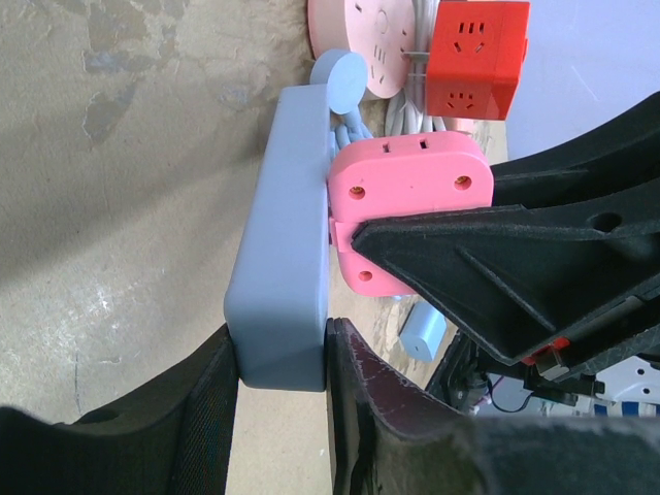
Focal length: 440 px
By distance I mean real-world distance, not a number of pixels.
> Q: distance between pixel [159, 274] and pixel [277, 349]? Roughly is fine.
about 4 inches
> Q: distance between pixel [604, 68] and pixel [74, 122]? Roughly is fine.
about 26 inches
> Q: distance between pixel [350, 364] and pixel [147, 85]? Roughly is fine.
about 7 inches
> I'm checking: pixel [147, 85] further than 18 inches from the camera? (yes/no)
no
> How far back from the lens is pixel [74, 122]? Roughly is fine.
about 7 inches
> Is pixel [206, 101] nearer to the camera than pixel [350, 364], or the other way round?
pixel [350, 364]
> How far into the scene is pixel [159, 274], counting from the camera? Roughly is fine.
about 8 inches
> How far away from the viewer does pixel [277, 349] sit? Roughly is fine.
about 5 inches
